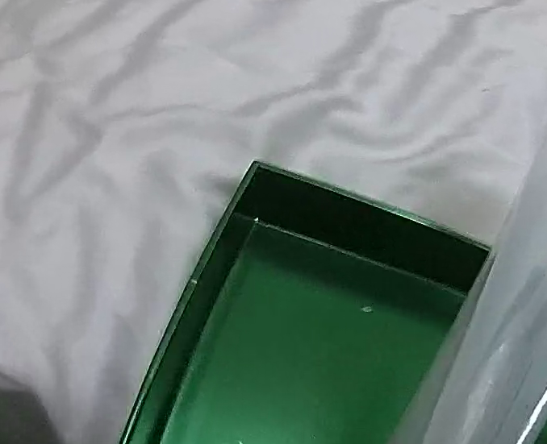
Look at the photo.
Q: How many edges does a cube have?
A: Twelve
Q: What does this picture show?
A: A shiny green open box or tray lies on wrinkled pale fabric, with a translucent greyish object partly covering it on the right.
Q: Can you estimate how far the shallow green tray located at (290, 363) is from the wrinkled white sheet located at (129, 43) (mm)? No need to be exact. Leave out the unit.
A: 174
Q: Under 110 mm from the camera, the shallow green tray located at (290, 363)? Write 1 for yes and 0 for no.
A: 0
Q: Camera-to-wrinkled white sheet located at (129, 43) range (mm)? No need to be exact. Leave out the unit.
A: 230
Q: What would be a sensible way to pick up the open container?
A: Grip one of its side walls
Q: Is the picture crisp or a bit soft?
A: A bit soft
